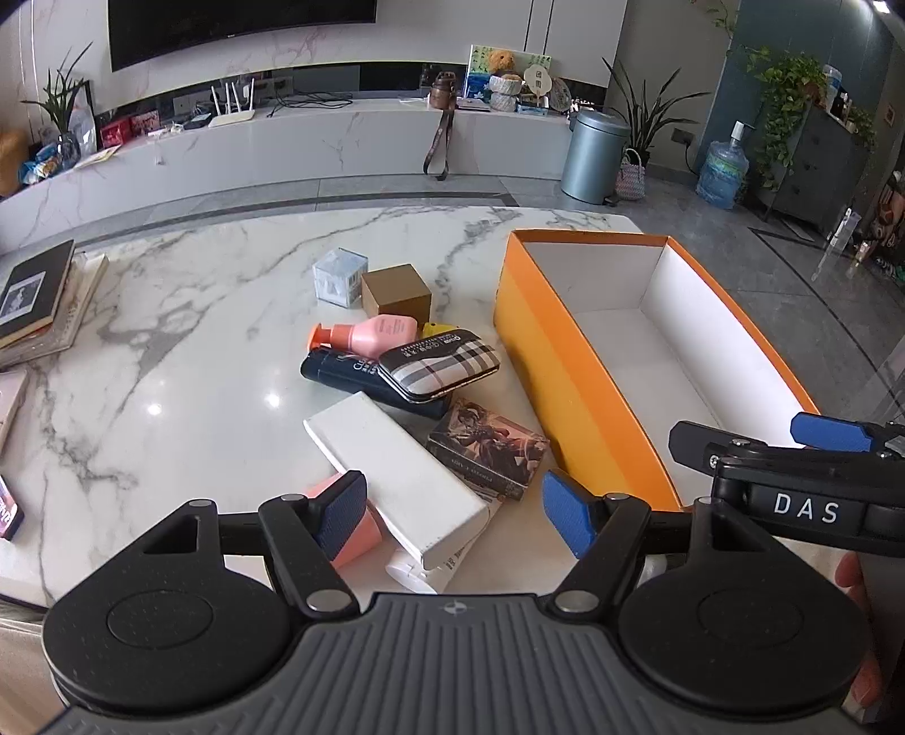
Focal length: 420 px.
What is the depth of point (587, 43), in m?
1.497
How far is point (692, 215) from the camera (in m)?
1.867
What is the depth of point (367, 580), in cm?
27.4
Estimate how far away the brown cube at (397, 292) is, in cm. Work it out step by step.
Real size ≈ 7.6 cm
Opposite edges: (362, 281), (431, 304)
Size in pixels = sqrt((431 - 362)^2 + (304 - 281)^2) = 73 px
Distance from the camera = focal length * real size / size in pixels = 420 * 7.6 / 73 = 43.7 cm
